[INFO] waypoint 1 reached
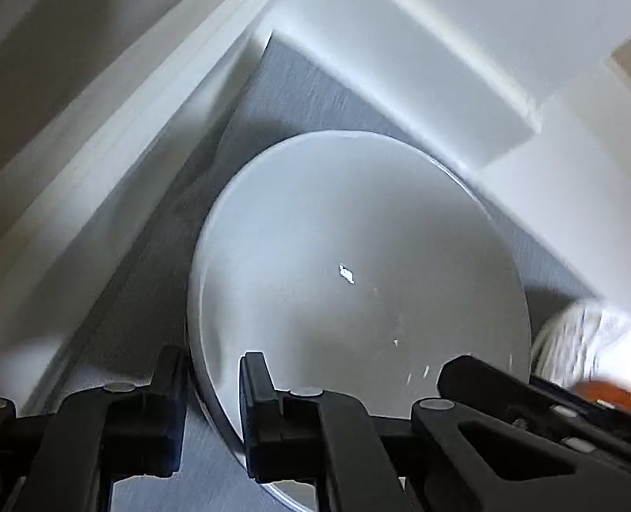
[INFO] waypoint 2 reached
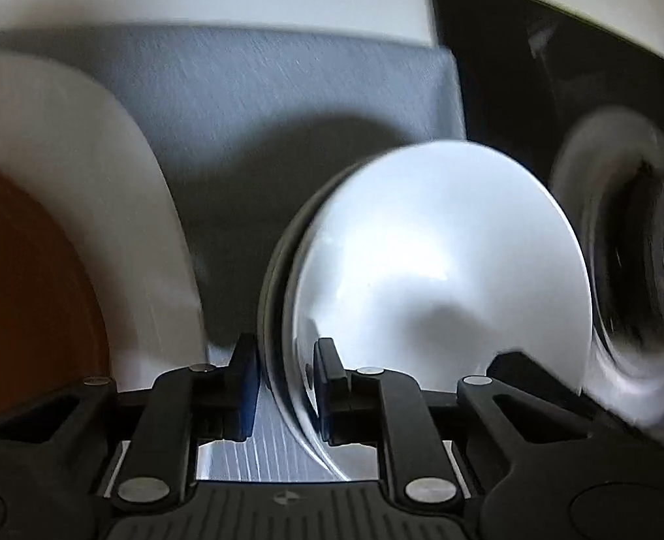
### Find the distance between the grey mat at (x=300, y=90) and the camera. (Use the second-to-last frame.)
25.0 cm

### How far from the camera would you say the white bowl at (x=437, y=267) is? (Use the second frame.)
17.9 cm

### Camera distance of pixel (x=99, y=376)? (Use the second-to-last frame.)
17.2 cm

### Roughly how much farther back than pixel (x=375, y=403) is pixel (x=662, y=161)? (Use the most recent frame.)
18.6 cm

